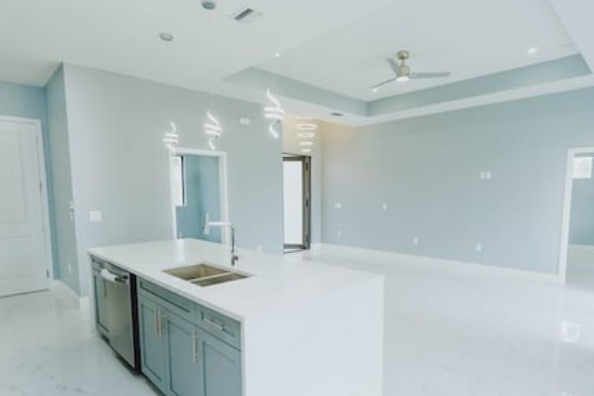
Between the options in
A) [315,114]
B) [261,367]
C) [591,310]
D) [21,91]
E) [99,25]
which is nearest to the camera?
[261,367]

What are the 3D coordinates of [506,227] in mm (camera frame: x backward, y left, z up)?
(-5701, -3320, -486)

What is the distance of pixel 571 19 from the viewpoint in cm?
320

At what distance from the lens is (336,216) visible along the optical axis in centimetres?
820

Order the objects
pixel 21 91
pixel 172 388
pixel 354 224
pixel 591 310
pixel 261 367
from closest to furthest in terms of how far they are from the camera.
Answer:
pixel 261 367, pixel 172 388, pixel 591 310, pixel 21 91, pixel 354 224

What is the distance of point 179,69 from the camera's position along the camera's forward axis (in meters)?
4.38

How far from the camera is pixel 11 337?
3434 mm

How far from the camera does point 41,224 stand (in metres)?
5.02

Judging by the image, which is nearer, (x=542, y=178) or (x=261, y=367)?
(x=261, y=367)

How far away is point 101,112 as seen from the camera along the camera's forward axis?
439cm

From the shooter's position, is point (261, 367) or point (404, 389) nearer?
point (261, 367)

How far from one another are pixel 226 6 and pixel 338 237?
19.3 ft

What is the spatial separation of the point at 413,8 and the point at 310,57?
1.50m

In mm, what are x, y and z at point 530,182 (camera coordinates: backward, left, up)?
(-5487, -3520, 217)

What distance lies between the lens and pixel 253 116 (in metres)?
5.83

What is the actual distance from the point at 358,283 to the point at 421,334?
183 centimetres

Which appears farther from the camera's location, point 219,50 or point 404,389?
point 219,50

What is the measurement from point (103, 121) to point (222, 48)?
172cm

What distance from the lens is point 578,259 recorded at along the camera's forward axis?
7285 mm

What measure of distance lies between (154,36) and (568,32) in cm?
378

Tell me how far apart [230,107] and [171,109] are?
2.94 feet

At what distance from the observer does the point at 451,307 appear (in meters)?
4.30

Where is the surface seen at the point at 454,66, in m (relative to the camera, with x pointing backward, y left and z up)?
(-4.91, -2.06, 1.69)
